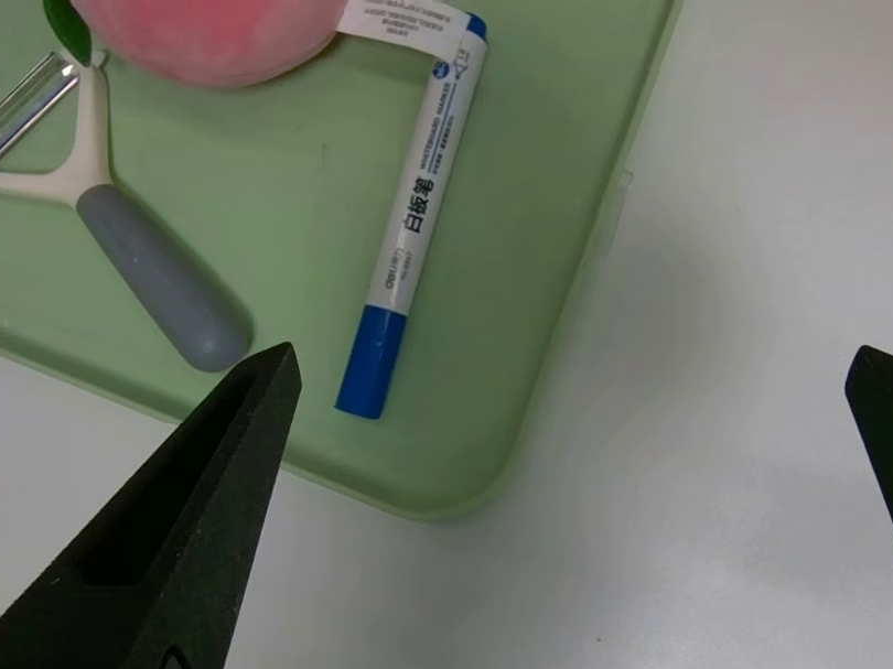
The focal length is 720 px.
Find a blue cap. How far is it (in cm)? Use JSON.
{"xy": [383, 323], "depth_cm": 24.8}
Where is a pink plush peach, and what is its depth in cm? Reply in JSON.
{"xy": [211, 42], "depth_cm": 22.0}
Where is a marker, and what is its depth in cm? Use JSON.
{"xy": [451, 75], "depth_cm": 24.5}
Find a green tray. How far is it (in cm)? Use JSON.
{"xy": [260, 163], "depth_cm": 27.0}
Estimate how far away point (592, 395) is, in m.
0.253
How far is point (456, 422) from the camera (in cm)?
25.7
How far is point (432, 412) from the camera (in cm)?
25.9
